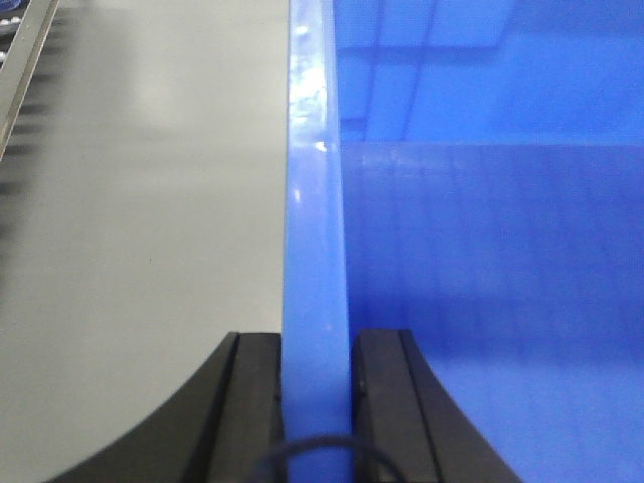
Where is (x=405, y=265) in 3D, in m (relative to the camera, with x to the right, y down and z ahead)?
(0.056, 0.028, 0.302)

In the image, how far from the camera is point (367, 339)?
0.106 metres

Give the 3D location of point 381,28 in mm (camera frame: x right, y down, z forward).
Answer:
(37, -104, 270)

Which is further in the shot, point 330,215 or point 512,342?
point 512,342

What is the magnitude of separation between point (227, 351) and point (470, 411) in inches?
7.88

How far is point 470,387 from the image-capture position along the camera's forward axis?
0.266 meters

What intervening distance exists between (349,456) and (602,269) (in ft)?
0.924

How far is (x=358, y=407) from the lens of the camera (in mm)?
94

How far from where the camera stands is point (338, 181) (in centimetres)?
10.8

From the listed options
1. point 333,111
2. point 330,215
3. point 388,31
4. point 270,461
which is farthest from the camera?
point 388,31

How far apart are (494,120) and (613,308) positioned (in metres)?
0.134

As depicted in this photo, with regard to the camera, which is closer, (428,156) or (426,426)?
(426,426)

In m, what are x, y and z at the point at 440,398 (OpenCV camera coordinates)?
(0.022, 0.031, 0.087)

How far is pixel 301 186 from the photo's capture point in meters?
0.109

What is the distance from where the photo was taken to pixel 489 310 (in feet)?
0.930

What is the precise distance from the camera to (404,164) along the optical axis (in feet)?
1.093

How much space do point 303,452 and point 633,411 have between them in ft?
0.806

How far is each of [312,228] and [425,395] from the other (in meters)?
0.038

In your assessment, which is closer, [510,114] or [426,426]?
[426,426]

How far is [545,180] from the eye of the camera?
32.9cm

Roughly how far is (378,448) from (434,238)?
0.232m

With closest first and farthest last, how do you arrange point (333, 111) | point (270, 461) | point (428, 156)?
point (270, 461) < point (333, 111) < point (428, 156)

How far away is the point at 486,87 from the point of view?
0.958ft
